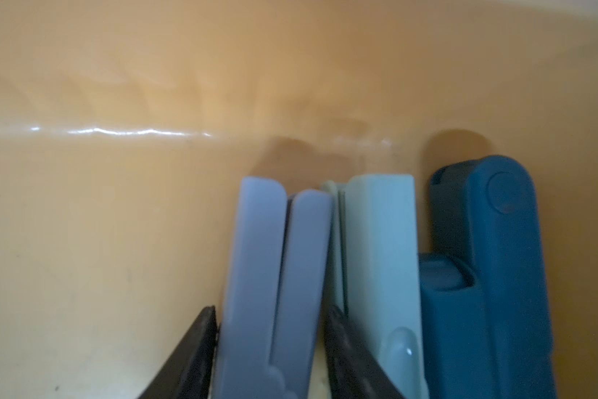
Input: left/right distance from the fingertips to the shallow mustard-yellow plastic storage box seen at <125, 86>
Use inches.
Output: 2.0 inches left
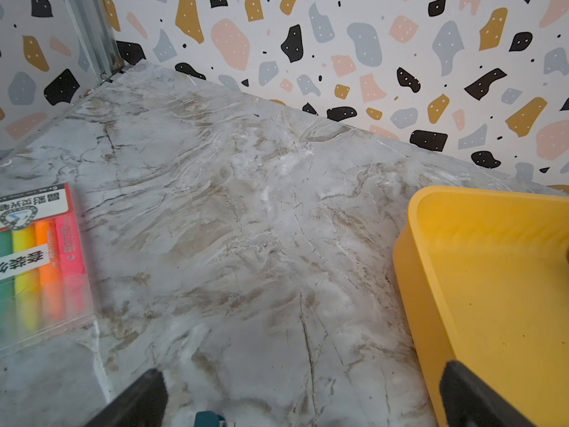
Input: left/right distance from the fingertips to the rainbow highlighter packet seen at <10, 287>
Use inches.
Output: 8.2 inches left
